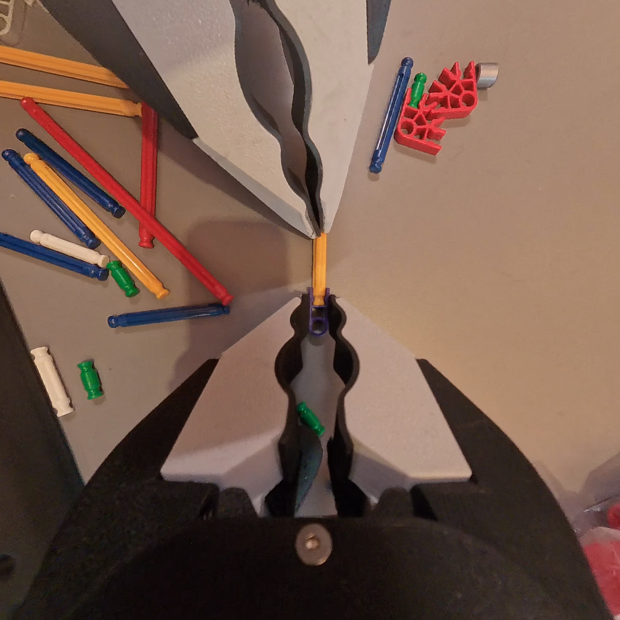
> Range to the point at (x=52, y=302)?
0.152 meters from the camera.
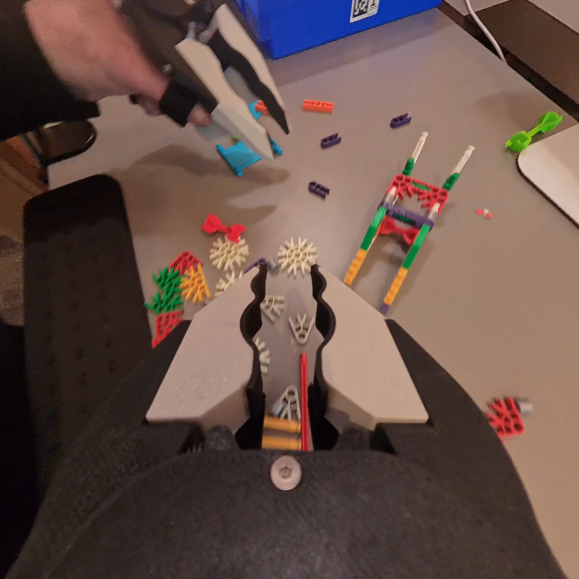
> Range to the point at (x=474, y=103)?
0.314 meters from the camera.
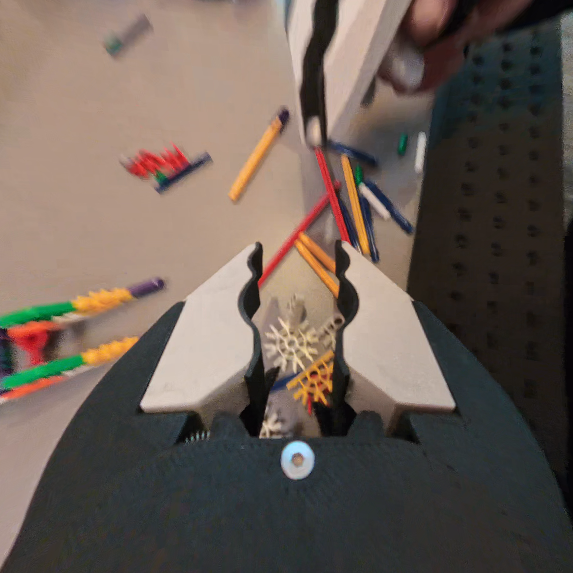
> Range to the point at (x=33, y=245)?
0.235 meters from the camera.
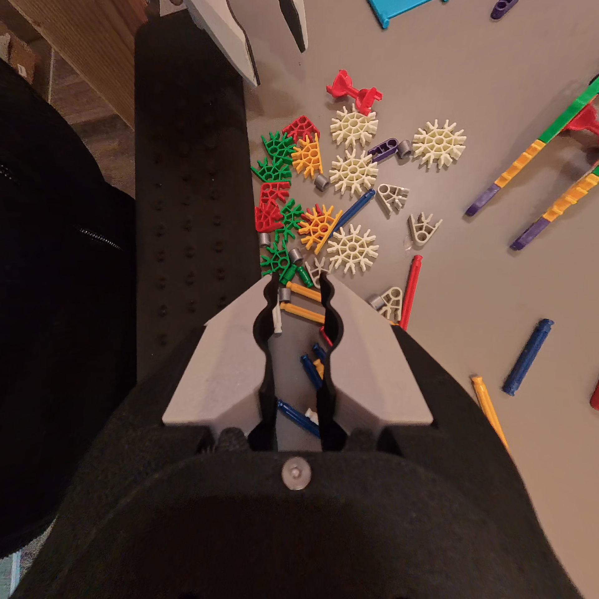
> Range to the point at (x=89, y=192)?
0.171 meters from the camera.
